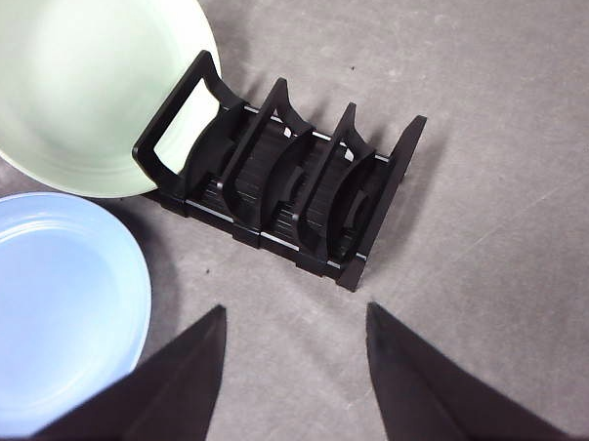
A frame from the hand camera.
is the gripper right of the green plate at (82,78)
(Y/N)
Y
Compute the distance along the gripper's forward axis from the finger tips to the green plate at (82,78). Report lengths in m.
0.247 meters
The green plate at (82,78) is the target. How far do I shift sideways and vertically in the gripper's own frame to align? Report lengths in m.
0.161 meters to the left; 0.046 meters up
